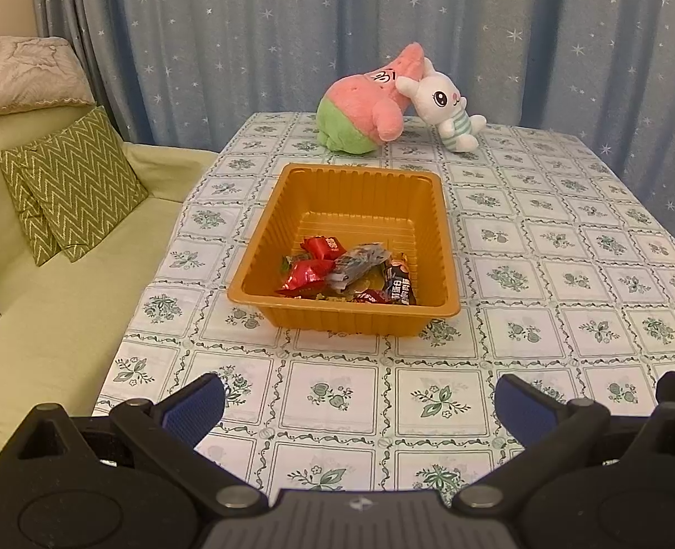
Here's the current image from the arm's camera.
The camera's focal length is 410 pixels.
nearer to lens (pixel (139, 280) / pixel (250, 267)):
Pixel (250, 267).
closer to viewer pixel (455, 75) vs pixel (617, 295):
Pixel (617, 295).
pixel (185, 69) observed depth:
1145 mm.
